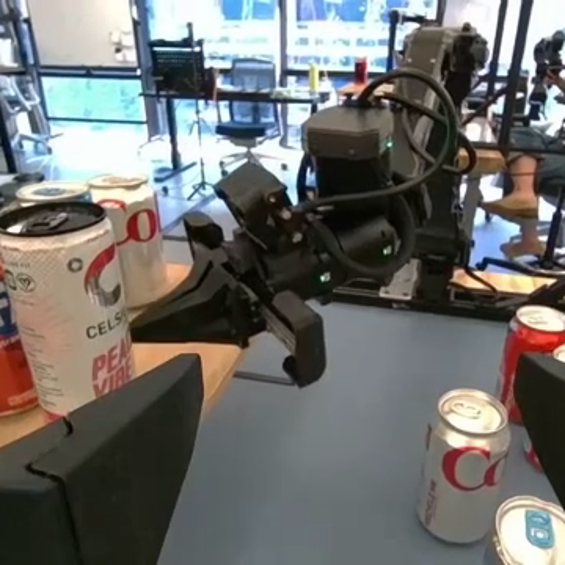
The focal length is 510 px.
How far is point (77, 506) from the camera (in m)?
0.061
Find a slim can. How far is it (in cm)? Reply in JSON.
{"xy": [54, 242], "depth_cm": 27.1}
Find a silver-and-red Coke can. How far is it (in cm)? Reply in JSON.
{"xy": [470, 430], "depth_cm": 39.4}
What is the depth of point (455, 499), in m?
0.415
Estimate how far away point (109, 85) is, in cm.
487.9
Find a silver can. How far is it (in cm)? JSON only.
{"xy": [532, 540], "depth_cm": 29.5}
